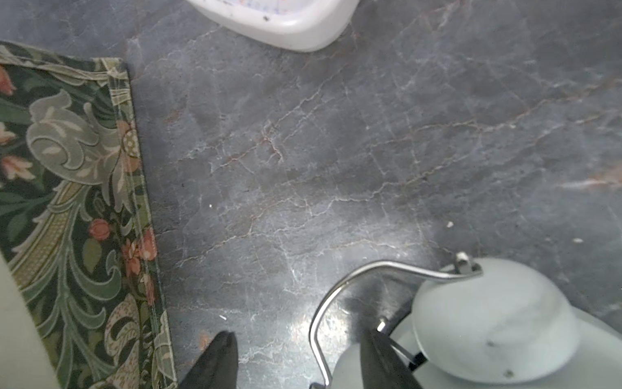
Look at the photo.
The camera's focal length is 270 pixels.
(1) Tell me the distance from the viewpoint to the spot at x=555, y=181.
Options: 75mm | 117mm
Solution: 117mm
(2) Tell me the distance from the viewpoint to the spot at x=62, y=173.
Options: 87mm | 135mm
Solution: 135mm
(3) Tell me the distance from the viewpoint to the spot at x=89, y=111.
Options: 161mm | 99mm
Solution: 161mm
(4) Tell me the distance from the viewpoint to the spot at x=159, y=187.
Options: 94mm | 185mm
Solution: 185mm
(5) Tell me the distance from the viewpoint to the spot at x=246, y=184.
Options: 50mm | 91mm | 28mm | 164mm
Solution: 164mm
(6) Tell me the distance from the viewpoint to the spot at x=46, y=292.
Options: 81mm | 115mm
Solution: 115mm
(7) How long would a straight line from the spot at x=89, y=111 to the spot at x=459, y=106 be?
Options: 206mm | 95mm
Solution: 206mm
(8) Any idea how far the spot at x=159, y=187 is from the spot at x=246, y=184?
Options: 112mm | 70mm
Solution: 70mm
